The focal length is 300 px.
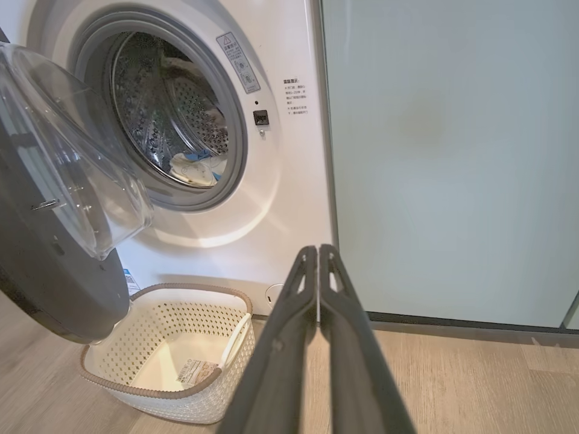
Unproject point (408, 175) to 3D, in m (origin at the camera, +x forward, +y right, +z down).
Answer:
(0.413, 0.171, -0.060)

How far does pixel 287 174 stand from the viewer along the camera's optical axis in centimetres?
46.7

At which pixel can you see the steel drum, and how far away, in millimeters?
(170,108), 666 millimeters

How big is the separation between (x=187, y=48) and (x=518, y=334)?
81.0 centimetres

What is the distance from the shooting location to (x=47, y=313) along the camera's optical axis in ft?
0.905

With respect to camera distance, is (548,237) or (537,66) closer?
(537,66)

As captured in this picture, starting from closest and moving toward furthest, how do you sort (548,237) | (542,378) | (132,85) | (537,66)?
(537,66), (548,237), (542,378), (132,85)

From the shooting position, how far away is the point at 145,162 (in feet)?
2.092

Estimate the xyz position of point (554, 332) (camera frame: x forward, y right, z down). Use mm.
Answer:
(509, 512, 225)

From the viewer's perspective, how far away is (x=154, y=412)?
20.44 inches

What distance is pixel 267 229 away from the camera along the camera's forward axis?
0.544 m

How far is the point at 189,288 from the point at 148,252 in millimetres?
125

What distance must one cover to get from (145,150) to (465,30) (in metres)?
0.611

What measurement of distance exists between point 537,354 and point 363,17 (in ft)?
2.259

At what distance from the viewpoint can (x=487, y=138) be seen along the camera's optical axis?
1.173 ft

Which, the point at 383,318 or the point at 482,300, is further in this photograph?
the point at 383,318

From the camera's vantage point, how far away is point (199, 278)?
684mm

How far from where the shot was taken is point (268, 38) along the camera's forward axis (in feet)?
1.210
